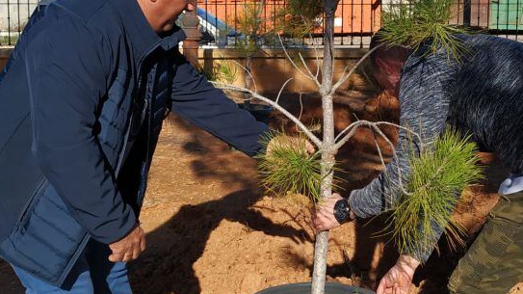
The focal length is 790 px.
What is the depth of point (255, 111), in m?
3.503
